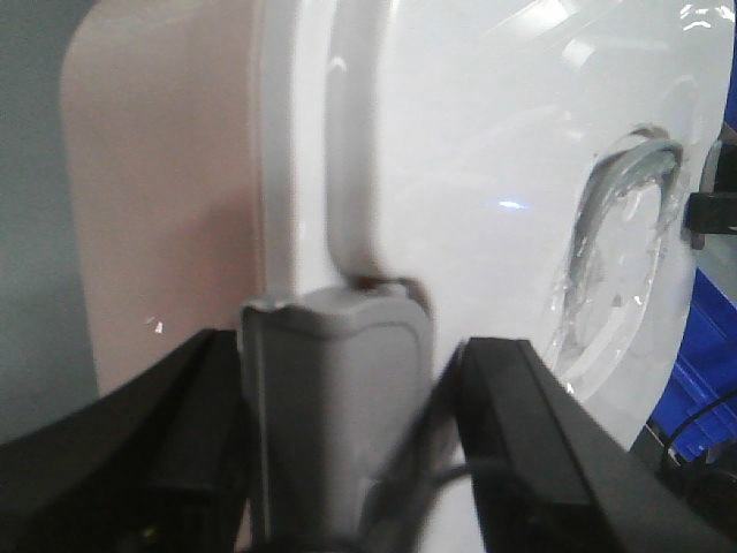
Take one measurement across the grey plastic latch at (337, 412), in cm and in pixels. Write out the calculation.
Real span ~ 3.0 cm
Edges: (254, 417), (421, 407)
Apparent span = sqrt((421 - 254)**2 + (417 - 407)**2) = 167 px
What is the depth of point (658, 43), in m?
0.179
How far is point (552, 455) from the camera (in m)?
0.077
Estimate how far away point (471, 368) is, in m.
0.102
